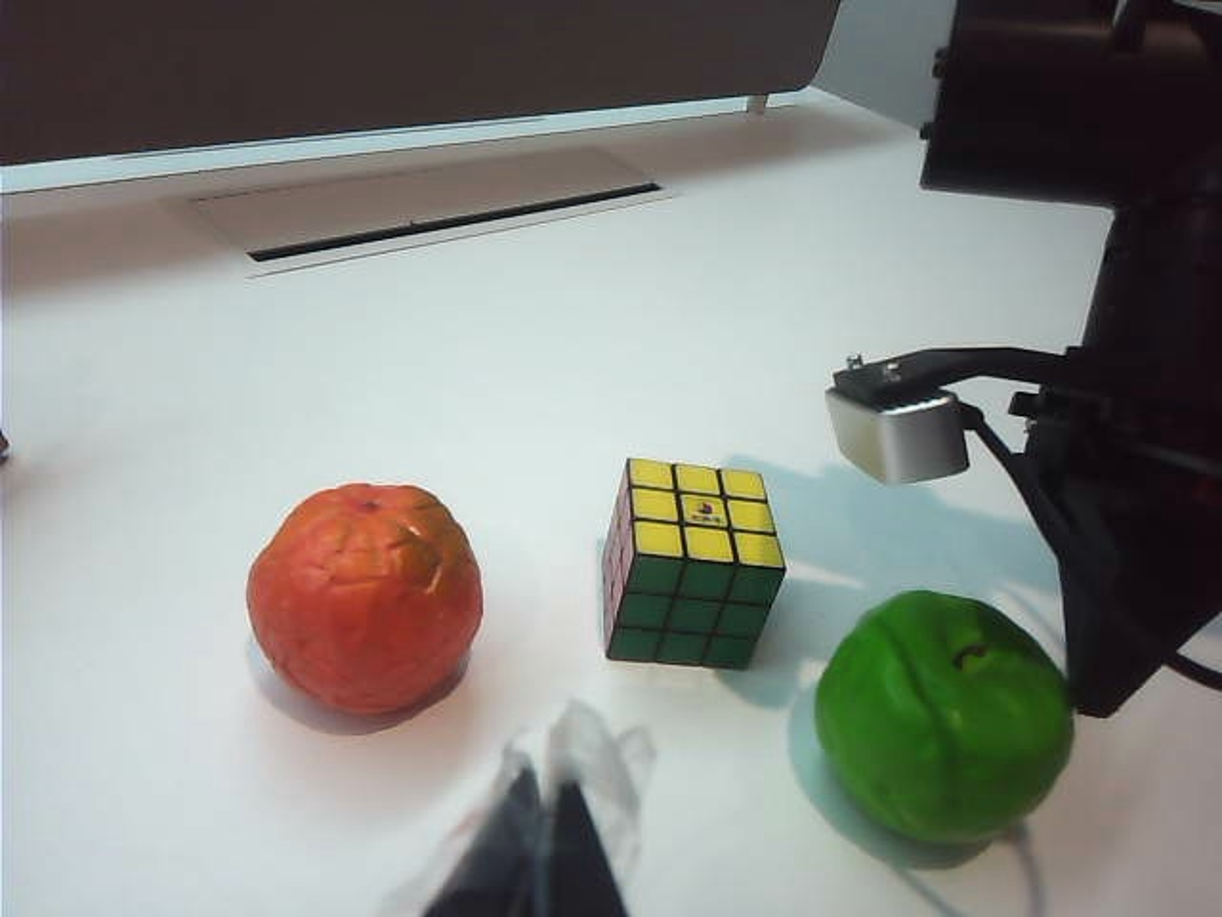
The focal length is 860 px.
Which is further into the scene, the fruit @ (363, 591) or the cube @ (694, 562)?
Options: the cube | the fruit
the cube
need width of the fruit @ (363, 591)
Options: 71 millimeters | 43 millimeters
71 millimeters
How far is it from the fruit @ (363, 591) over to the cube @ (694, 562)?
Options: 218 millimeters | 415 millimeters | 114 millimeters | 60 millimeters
114 millimeters
